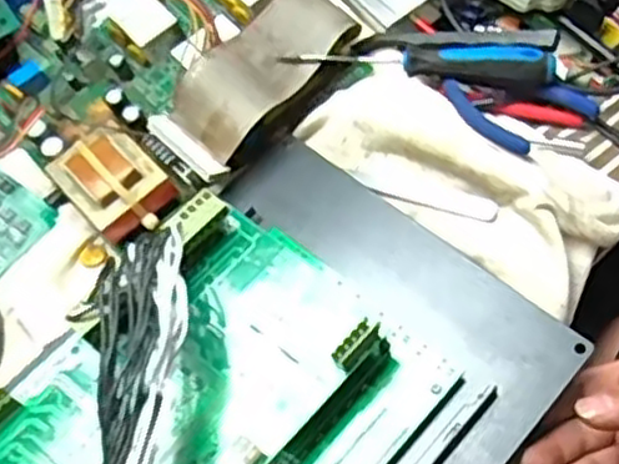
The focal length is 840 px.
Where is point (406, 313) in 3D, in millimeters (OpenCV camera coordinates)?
(52, 44, 446)

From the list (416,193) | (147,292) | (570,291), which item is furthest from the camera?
(416,193)

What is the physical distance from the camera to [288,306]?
433mm

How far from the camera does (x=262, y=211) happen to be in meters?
0.495

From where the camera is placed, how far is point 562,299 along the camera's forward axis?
17.45 inches

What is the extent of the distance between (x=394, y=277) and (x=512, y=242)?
68mm

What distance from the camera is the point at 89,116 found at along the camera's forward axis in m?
0.554

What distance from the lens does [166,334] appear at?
0.389m

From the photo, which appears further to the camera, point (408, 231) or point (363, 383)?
point (408, 231)

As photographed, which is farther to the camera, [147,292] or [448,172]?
[448,172]

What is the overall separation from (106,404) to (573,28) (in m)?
0.355

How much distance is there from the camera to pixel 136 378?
0.377 meters

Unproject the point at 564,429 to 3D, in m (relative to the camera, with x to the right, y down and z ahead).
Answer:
(0.137, 0.107, 0.433)

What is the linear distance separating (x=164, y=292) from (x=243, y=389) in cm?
5.9

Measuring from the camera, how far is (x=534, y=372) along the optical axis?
42.2 centimetres

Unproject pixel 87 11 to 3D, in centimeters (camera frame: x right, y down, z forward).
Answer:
(-13.9, -14.3, 60.1)

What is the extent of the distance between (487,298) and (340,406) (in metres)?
0.098

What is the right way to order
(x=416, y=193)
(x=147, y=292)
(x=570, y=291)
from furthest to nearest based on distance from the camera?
(x=416, y=193), (x=570, y=291), (x=147, y=292)

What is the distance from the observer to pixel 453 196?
1.581ft

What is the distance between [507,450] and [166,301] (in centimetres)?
17.7

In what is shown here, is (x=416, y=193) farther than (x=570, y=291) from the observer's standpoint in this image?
Yes

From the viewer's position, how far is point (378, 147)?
0.501m

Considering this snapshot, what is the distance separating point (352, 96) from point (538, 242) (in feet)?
0.474
